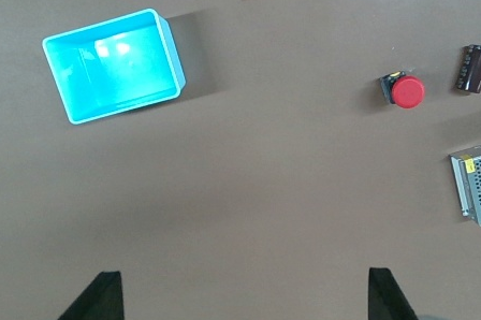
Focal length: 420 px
the red button at pixel (407, 89) less than 6.7 inches from the end effector fingertips Answer: No
